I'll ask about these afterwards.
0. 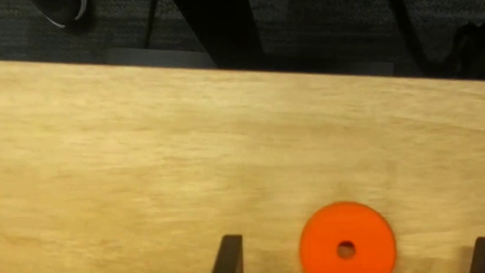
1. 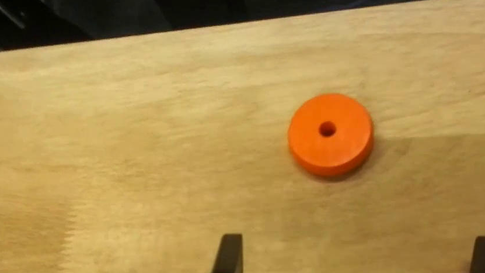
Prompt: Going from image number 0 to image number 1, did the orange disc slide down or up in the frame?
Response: up

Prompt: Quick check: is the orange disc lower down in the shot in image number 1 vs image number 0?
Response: no

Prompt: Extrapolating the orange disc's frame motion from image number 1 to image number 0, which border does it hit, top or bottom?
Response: bottom

